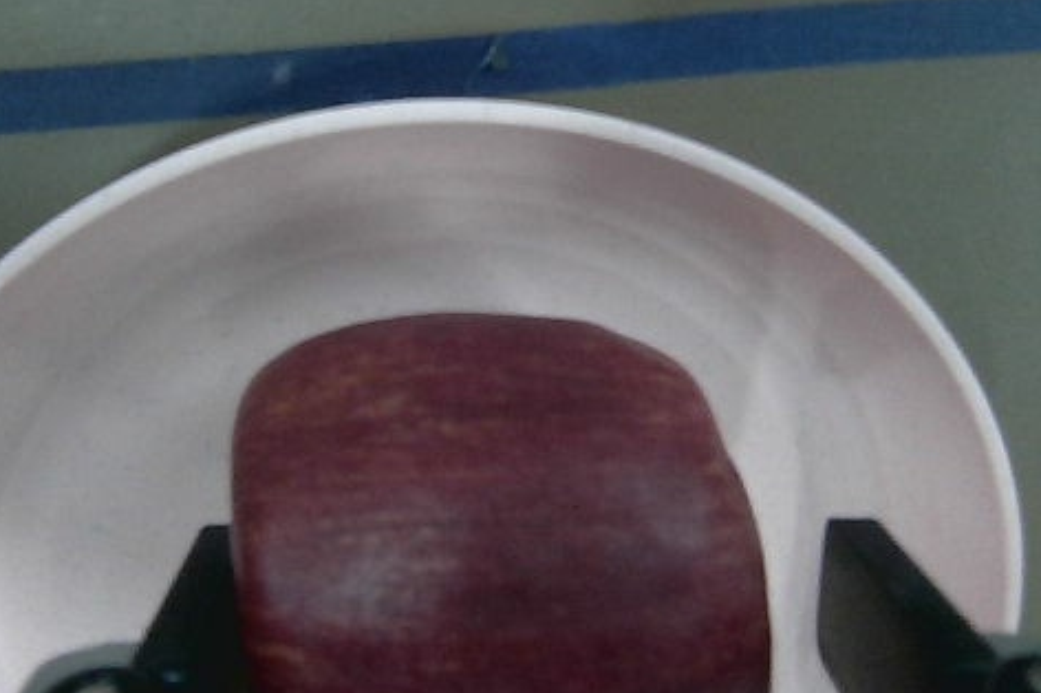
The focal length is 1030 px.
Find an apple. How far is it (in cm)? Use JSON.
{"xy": [501, 563], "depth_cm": 11.7}
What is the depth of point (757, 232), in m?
0.16
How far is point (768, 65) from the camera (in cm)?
16.9
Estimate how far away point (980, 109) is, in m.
0.17
